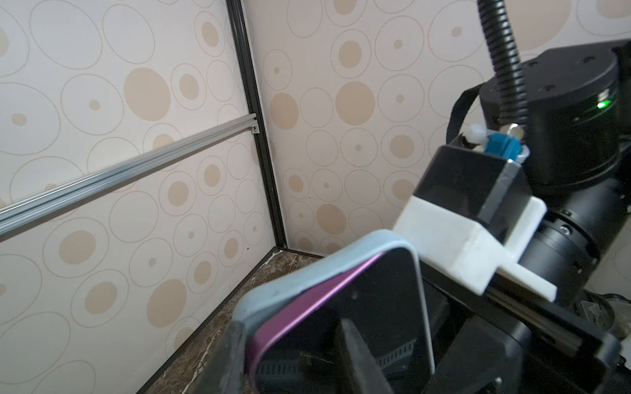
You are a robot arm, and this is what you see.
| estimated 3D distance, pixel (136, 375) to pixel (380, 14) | 93.0 centimeters |
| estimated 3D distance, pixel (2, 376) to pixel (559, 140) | 73.8 centimeters |
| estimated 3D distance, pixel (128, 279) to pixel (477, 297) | 64.9 centimeters |
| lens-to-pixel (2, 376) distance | 40.8 centimeters |
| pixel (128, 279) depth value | 56.8 centimeters |
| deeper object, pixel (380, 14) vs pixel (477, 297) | pixel (380, 14) |
